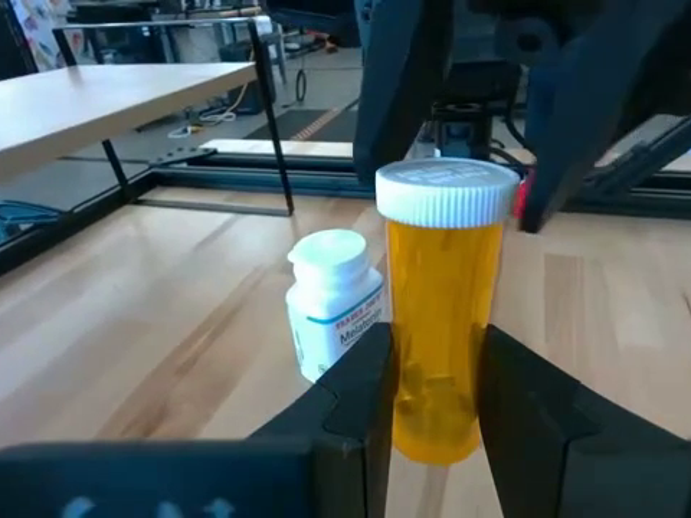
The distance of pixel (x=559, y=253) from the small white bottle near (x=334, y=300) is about 22.0 cm.
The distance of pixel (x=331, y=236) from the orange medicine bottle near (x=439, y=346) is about 16.9 cm.
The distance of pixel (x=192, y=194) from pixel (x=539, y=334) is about 40.5 cm.
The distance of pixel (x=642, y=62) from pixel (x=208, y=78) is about 32.9 cm.
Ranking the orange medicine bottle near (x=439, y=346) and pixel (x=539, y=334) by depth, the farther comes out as pixel (x=539, y=334).
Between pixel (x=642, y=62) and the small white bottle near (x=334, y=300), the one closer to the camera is pixel (x=642, y=62).
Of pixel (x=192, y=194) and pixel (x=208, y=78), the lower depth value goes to pixel (x=208, y=78).
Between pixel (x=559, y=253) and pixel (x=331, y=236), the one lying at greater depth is pixel (x=559, y=253).
